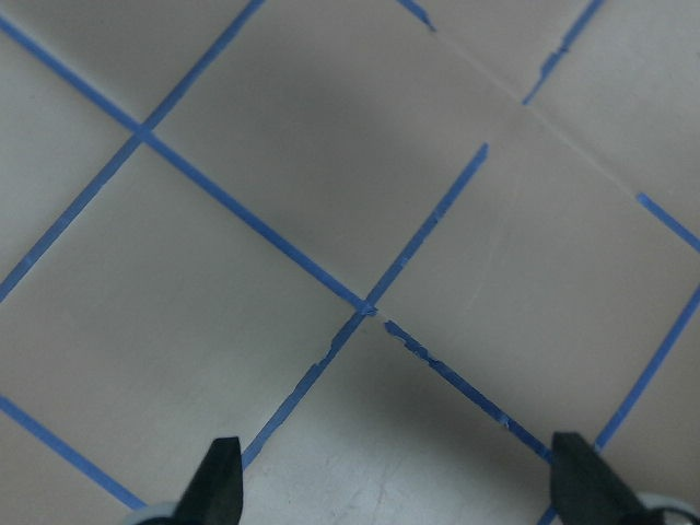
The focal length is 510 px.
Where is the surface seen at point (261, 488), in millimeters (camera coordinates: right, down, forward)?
(-76, 186, 421)

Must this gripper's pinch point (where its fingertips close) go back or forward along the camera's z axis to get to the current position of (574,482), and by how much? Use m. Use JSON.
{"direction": "back", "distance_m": 0.030}

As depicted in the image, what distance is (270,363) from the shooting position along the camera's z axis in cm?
42.9

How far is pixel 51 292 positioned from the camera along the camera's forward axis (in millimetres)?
415

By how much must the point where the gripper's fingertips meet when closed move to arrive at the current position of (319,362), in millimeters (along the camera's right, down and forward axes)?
(-41, 26, 273)

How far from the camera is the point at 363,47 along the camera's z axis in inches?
17.94

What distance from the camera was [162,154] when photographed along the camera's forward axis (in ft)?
1.415

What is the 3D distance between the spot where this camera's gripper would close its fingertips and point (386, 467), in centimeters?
29.7

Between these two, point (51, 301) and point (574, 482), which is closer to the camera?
point (574, 482)

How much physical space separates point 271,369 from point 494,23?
37.3 cm

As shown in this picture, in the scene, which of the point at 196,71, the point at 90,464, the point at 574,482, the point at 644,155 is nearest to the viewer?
the point at 574,482

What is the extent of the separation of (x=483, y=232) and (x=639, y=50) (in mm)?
236

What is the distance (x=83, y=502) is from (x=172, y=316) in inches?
6.42

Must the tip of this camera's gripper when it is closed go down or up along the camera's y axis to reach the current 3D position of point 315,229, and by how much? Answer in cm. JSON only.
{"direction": "up", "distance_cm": 8.8}

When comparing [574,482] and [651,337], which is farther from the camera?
[651,337]

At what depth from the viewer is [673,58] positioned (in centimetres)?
48.6

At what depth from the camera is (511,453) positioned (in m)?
0.445

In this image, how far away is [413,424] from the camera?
438 millimetres

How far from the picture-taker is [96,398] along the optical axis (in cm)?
41.3

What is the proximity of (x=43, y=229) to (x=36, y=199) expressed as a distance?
0.025 metres

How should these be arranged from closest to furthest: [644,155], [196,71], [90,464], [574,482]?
[574,482]
[90,464]
[196,71]
[644,155]

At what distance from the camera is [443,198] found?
45.4 cm

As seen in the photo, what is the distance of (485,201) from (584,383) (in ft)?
0.610

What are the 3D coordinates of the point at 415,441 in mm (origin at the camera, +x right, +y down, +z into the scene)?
(53, 152, 437)

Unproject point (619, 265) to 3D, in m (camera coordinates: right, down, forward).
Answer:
(0.245, 0.001, 0.466)

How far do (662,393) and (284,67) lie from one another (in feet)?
1.477

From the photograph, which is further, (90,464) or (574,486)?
(90,464)
